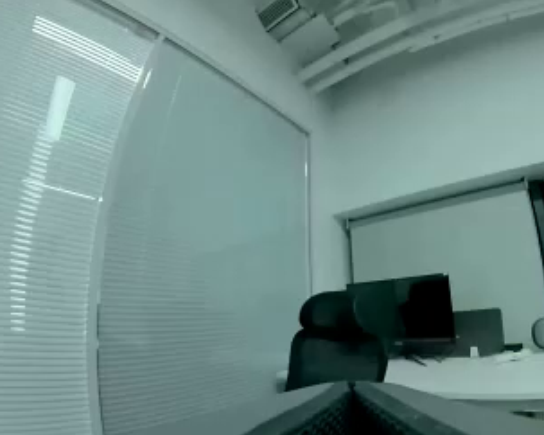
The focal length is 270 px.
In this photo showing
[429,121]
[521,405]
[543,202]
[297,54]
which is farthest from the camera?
[297,54]

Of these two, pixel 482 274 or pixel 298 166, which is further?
pixel 298 166

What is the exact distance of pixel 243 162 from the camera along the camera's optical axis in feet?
5.401

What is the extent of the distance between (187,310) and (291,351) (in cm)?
49.4

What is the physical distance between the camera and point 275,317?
152.2 cm

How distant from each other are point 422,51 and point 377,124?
851mm

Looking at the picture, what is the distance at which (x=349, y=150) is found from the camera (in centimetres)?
225.2

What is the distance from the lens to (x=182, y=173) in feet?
4.444

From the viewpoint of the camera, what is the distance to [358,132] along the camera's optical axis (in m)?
2.241

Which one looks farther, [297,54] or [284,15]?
[297,54]

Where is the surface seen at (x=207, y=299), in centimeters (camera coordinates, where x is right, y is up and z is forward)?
(-31.3, -37.5, 127.1)

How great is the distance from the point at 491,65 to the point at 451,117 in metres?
0.577

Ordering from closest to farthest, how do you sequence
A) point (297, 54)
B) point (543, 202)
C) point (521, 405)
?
point (521, 405) < point (543, 202) < point (297, 54)

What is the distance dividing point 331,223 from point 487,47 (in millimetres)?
1963

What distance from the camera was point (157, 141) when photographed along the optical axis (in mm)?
1295

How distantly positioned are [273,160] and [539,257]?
1.849 meters

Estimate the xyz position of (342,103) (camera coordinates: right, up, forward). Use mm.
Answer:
(627, 1113, 2493)

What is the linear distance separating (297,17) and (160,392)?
2.585 metres

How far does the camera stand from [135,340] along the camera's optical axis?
100.5 centimetres

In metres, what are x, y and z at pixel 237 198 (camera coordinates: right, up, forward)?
(-0.190, 0.105, 1.554)

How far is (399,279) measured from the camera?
4.649 feet

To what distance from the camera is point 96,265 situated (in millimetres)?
992
